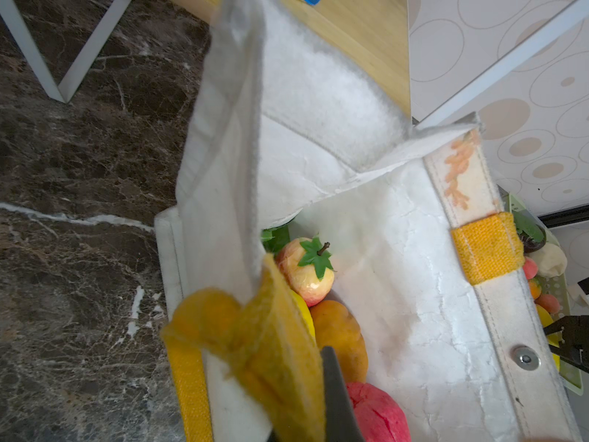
| estimated depth of the surface at x=504, y=73 (cm) | 14.0 |
| est. distance the surface at x=310, y=406 to the surface at x=504, y=73 (cm) | 19.3 |
| the surface at x=114, y=74 → the surface at x=145, y=399 length (cm) | 30.0 |
| the surface at x=363, y=391 / the surface at x=582, y=80 distance (cm) | 62.2 |
| farther of the surface at x=363, y=391 and the surface at x=299, y=382 | surface at x=363, y=391 |
| camera-to-surface at x=145, y=399 distance (cm) | 21.9 |
| the surface at x=582, y=80 vs the surface at x=310, y=406 nearer | surface at x=310, y=406 |
| the surface at x=114, y=74 camera distance (cm) | 27.8 |
